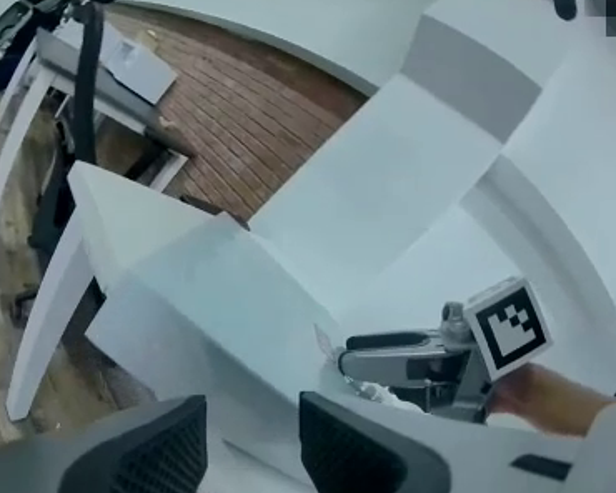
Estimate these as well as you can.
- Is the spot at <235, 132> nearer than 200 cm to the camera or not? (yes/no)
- Yes
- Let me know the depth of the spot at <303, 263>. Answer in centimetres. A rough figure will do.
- Close to 76 cm.
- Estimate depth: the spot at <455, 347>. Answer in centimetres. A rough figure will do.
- Maybe 19 cm.
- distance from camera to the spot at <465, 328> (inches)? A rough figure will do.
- Depth: 8 in.
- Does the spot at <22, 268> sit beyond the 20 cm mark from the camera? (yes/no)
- Yes
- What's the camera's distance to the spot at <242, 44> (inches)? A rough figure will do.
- 48 in or so.
